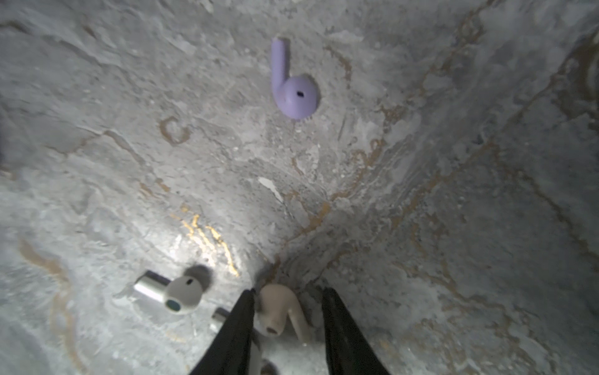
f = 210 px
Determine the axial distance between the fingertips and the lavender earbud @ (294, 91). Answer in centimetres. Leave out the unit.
2.6
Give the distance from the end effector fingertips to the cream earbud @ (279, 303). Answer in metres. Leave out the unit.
0.003
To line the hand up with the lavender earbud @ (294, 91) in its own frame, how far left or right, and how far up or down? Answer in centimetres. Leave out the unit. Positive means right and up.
0.4, 8.0
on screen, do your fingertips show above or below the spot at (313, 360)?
above
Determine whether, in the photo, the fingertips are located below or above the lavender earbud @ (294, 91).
below
